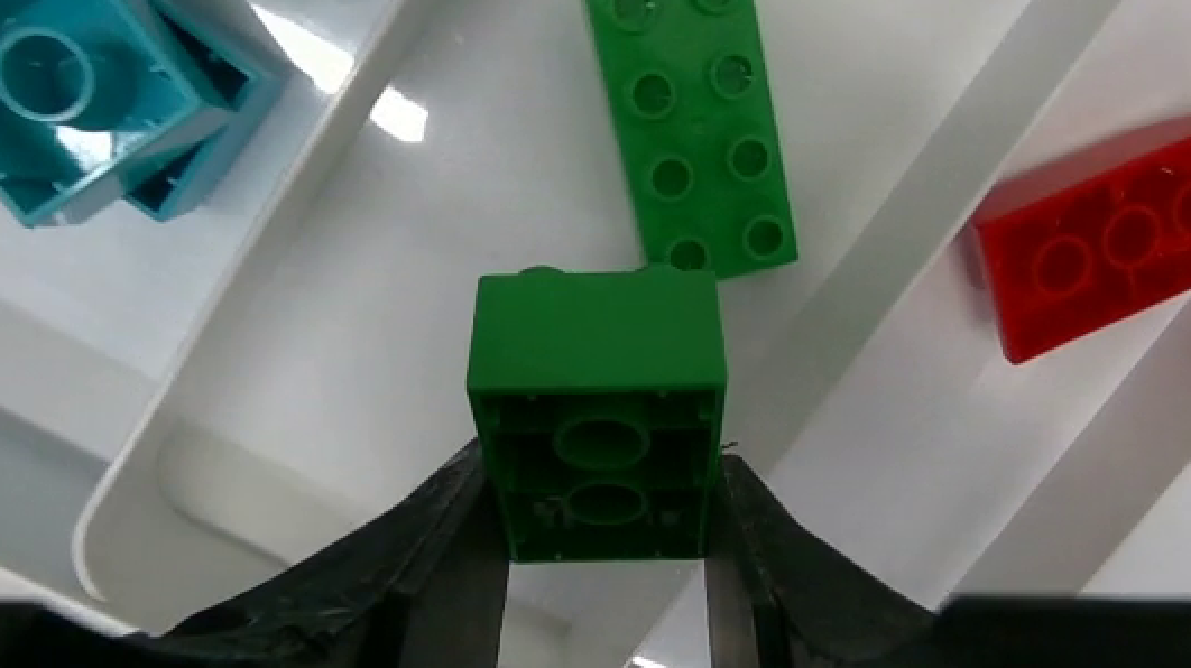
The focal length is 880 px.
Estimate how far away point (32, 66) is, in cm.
12.9
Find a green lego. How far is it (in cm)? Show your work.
Location: (671, 16)
Endpoints: (617, 134), (770, 99)
Apparent size = sqrt((770 - 617)^2 + (134 - 99)^2) = 157 px
Real size: about 3.0 cm
Depth = focal length * real size / apparent size = 880 * 3.0 / 157 = 16.8 cm
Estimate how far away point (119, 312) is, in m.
0.176
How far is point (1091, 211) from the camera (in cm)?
17.8
